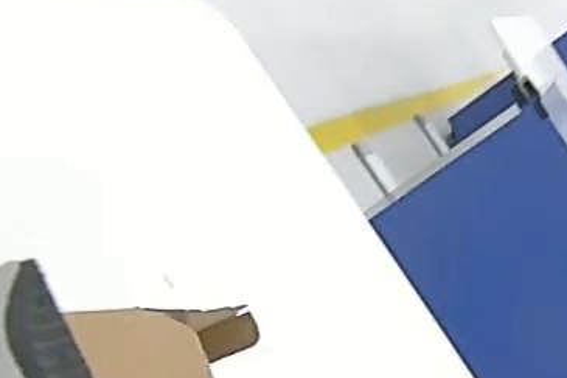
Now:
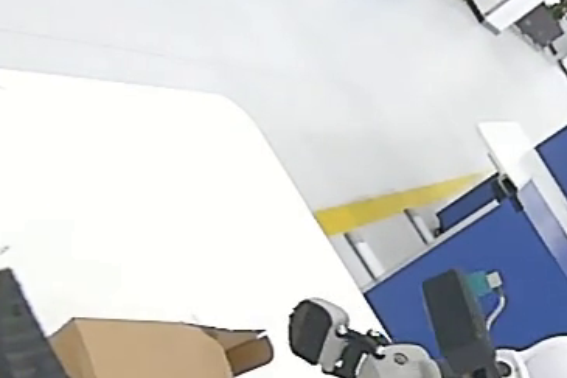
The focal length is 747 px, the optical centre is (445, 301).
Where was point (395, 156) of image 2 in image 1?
[400, 59]
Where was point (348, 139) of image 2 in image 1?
[350, 42]
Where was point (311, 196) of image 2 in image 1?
[310, 112]
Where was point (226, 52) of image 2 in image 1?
out of view
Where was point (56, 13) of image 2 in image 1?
out of view
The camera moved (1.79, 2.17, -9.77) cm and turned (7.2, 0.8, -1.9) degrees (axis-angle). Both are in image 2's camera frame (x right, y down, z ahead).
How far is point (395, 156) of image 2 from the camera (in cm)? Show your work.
Same point in image 1: (400, 59)
Lens distortion: small
Without the rotation = (400, 59) rotated by (-7.2, -0.8, 1.9) degrees = (397, 158)
Parallax in x = 397 − 395 = 2 px, too small to triangulate
Depth by eye ≈ 352.4 cm
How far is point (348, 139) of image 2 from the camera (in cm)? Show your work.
Same point in image 1: (350, 42)
Lens distortion: small
Without the rotation = (350, 42) rotated by (-7.2, -0.8, 1.9) degrees = (350, 140)
Parallax in x = 350 − 348 = 2 px, too small to triangulate
Depth by eye ≈ 313.2 cm
